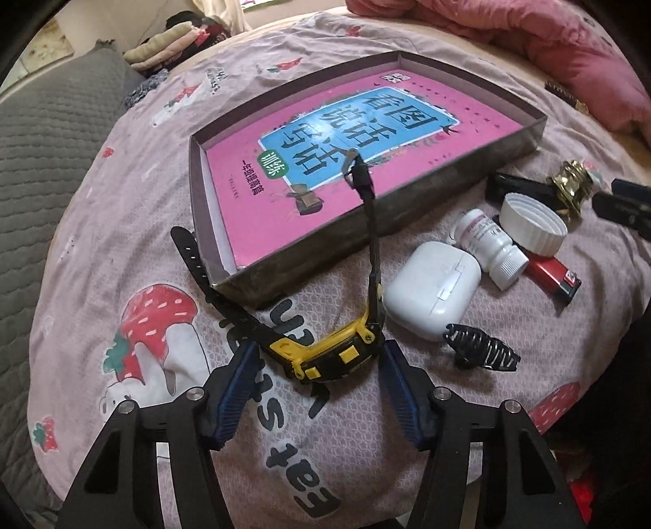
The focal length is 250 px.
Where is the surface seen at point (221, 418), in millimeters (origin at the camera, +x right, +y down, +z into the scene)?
(-31, 43, 65)

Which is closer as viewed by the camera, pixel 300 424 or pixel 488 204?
pixel 300 424

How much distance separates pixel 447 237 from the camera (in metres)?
0.143

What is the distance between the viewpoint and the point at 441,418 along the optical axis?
6.2 centimetres

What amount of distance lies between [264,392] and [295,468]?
0.153ft

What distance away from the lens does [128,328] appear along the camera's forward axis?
5.99 inches

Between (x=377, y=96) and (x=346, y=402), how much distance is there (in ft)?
0.942

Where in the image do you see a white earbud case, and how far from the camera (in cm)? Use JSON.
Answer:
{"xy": [433, 289], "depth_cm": 11.7}

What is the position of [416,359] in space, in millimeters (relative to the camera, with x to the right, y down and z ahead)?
(50, 42, 120)

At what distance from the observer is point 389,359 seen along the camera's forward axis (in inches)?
3.78

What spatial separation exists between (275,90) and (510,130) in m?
0.258

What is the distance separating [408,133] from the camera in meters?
0.178

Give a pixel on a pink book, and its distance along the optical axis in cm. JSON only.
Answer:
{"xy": [278, 227], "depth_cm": 16.6}

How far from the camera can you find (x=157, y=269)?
0.604 ft

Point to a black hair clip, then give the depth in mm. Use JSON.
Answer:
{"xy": [482, 352], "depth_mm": 95}

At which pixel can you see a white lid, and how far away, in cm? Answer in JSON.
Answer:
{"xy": [533, 224], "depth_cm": 10.3}

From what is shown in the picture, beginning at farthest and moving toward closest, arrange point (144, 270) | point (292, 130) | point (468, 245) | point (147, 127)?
1. point (147, 127)
2. point (292, 130)
3. point (144, 270)
4. point (468, 245)

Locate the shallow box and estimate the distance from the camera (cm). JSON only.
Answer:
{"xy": [407, 212], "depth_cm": 14.1}

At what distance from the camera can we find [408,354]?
12.2 cm

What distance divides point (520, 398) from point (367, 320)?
0.103 m

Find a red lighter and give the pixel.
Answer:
(555, 277)

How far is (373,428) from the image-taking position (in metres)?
0.108

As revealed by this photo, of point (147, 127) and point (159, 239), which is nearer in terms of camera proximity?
point (159, 239)
